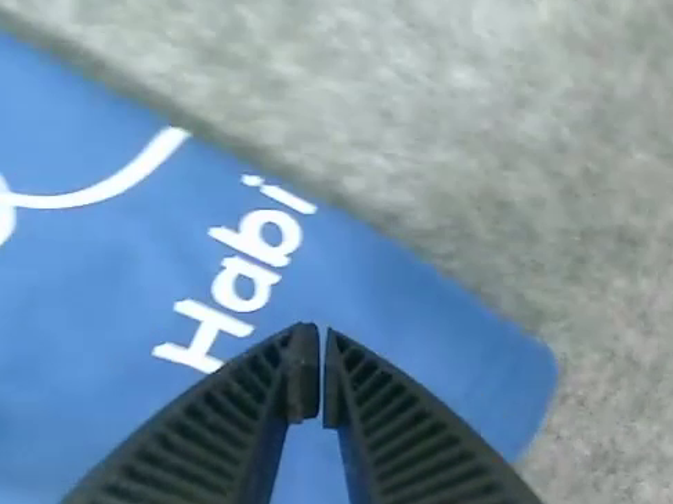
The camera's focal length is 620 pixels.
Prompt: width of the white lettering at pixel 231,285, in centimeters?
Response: The white lettering at pixel 231,285: about 1.5 centimeters.

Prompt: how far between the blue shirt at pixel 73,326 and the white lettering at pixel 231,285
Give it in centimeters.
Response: That's roughly 4.2 centimeters.

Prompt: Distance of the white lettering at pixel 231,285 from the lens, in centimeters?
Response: Somewhere near 16.6 centimeters.

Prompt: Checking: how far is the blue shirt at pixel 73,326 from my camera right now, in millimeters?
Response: That's 164 millimeters.

